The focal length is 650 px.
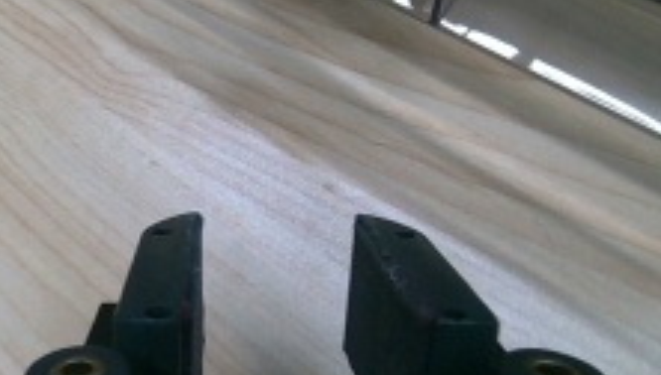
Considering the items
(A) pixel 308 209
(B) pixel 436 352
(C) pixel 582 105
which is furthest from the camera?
(C) pixel 582 105

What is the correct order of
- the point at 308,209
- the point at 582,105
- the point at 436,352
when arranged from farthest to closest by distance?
the point at 582,105 > the point at 308,209 > the point at 436,352

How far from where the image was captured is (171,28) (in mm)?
166

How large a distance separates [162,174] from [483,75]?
0.081m

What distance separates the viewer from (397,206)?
14.7 cm

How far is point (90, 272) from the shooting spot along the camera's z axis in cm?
13.1

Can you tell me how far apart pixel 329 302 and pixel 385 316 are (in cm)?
5.0

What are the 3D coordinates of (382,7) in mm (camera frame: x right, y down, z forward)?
(12, -46, 175)

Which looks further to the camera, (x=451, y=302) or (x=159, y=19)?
(x=159, y=19)

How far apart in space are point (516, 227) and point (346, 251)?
0.037 metres

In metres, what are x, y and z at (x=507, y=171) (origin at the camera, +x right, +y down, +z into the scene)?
(0.039, -0.003, 0.154)

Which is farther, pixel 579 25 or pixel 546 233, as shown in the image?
pixel 579 25

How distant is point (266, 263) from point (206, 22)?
0.226ft

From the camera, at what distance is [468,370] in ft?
0.246

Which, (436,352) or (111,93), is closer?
(436,352)

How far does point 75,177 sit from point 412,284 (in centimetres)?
9.2

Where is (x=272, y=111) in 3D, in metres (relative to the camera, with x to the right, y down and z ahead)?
(-0.014, -0.018, 0.156)

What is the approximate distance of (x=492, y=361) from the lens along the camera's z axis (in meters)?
0.075

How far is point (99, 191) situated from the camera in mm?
141

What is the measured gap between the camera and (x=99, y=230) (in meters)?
0.136

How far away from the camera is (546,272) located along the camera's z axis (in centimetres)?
14.3

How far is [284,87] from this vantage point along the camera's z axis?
0.160 m

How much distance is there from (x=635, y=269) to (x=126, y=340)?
0.114 m
